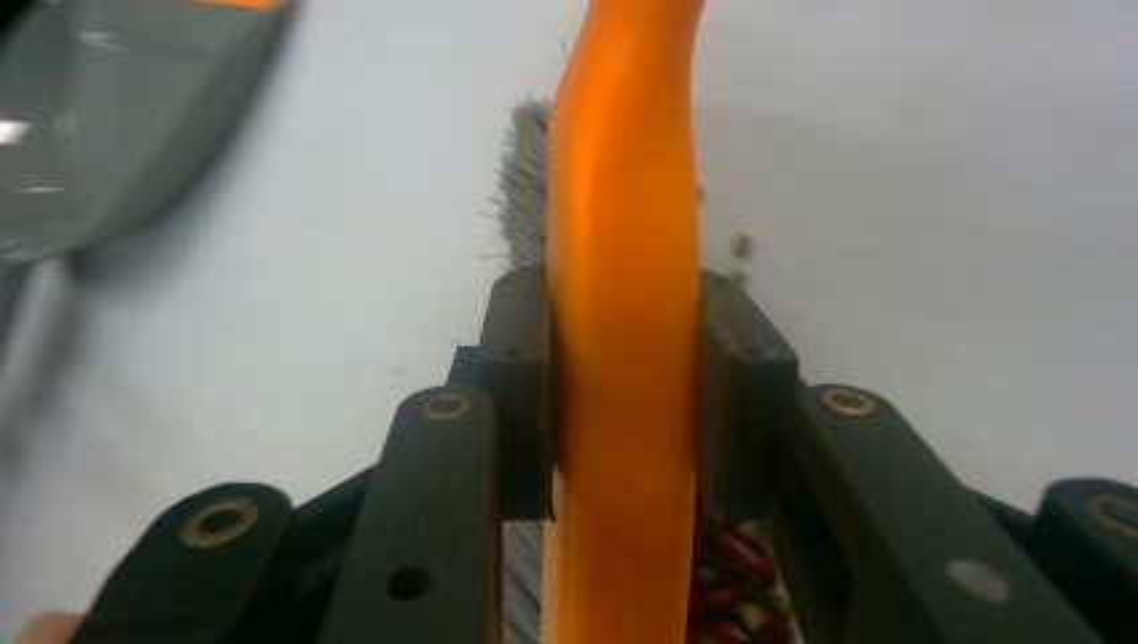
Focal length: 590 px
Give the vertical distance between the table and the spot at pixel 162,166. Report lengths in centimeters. Around 2.2 cm
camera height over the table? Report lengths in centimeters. Around 14.4 cm
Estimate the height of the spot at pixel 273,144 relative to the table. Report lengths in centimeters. Around 0.0 cm
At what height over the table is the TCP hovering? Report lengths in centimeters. Around 3.9 cm
